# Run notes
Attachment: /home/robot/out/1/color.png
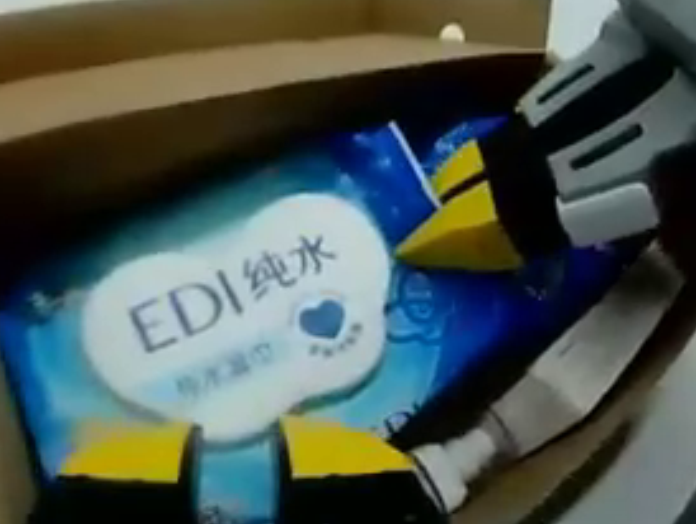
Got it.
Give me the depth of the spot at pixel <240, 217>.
19.3 centimeters
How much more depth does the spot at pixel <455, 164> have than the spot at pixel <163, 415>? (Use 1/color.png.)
4.8 centimeters
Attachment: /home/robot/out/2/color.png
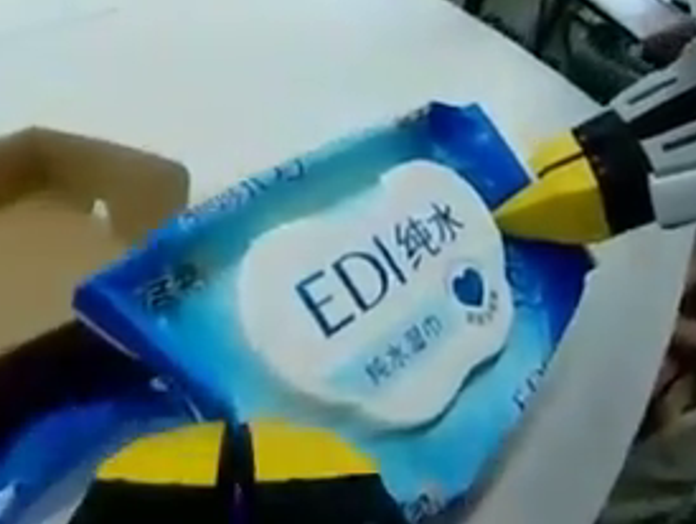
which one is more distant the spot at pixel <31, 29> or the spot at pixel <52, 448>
The spot at pixel <31, 29>
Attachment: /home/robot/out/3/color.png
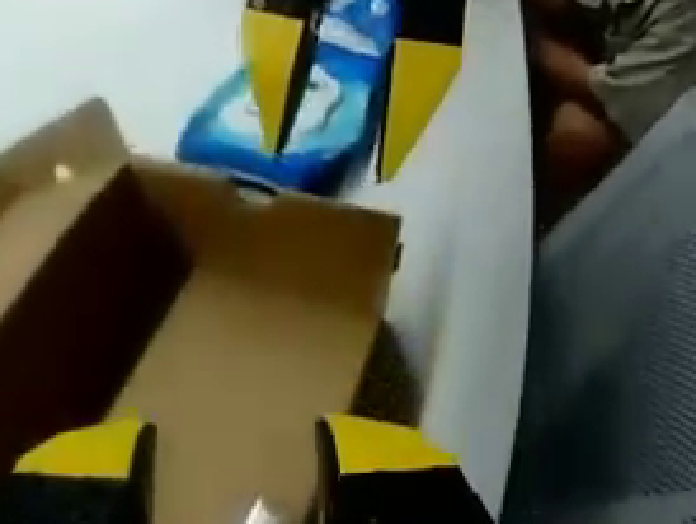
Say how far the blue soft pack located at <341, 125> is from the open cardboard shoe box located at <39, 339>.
25.7 centimeters
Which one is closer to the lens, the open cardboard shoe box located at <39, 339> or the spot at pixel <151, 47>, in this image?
The open cardboard shoe box located at <39, 339>
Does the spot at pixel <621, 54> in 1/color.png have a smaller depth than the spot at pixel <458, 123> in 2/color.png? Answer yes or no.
Yes
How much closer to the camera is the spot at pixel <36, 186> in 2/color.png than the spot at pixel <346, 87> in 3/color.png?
14.3 centimeters
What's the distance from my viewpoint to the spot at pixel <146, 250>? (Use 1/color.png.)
17.8 centimeters
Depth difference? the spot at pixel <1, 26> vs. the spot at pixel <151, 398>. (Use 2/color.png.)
18.3 centimeters
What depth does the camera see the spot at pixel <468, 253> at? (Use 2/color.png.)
18.8 centimeters
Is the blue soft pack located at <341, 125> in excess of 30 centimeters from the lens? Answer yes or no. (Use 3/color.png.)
Yes
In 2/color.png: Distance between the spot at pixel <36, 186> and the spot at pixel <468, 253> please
24.2 centimeters
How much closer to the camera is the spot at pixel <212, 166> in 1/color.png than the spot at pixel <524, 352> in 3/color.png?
12.5 centimeters
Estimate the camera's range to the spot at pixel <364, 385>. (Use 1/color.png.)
17.8 centimeters
